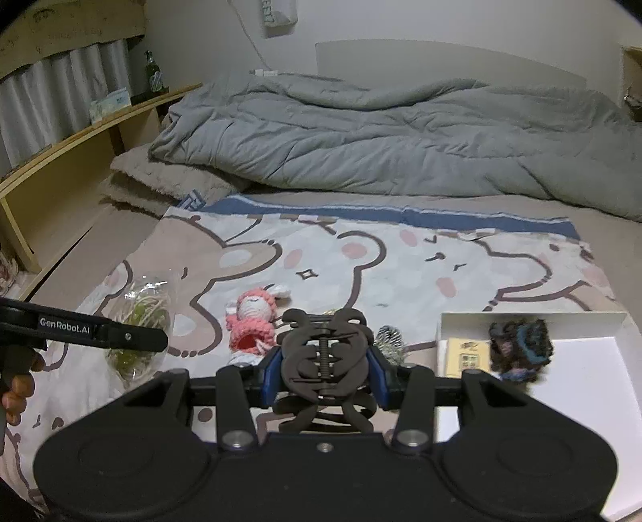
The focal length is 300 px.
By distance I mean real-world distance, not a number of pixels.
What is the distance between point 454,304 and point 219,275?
0.392 m

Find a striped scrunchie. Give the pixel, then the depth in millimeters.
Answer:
(391,339), 337 millimeters

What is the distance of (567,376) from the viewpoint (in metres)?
0.272

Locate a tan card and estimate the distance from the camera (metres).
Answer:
(468, 355), 0.306 metres

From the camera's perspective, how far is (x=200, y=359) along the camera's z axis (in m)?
0.370

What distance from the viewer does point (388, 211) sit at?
60.9 centimetres

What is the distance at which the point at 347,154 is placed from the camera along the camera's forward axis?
2.292ft

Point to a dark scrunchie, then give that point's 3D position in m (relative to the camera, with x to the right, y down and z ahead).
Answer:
(520,347), at (0.209, 0.075, 0.270)

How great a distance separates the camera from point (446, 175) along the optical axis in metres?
0.654

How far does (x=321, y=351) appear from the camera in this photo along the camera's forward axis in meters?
0.127

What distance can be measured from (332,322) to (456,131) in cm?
78.5

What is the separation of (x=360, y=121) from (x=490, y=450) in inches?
36.11

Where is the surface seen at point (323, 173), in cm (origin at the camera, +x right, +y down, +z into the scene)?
(-1.1, -26.0, 70.8)

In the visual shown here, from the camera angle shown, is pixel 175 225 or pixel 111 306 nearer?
pixel 111 306

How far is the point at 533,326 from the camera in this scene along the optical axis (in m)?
0.287

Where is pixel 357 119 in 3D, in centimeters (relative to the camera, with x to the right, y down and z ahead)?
(8.9, -48.6, 81.4)

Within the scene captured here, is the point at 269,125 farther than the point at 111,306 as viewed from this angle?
Yes

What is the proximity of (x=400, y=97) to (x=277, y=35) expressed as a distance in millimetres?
594

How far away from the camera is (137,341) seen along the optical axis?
0.160 metres

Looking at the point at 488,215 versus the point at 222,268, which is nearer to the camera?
the point at 222,268
